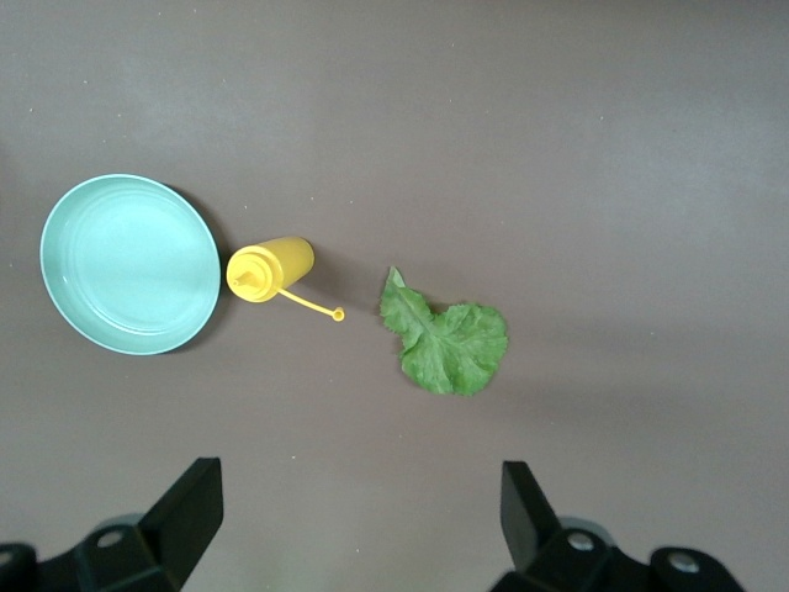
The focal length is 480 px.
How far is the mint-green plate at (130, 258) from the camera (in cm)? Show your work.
True span: about 20.0 cm
Opposite edges: (62, 197), (197, 332)
Span in the image = sqrt((197 - 62)^2 + (332 - 197)^2) = 191 px
Distance from the camera = focal length * true span / span in the image = 480 * 20.0 / 191 = 50.3 cm
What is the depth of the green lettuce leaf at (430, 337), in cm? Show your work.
True span: about 14.4 cm
Opposite edges: (382, 317), (498, 365)
Span in the image = sqrt((498 - 382)^2 + (365 - 317)^2) = 126 px
Distance from the camera = focal length * true span / span in the image = 480 * 14.4 / 126 = 54.9 cm
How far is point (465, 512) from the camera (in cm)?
59.4
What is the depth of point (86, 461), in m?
0.59
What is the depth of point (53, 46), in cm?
49.6
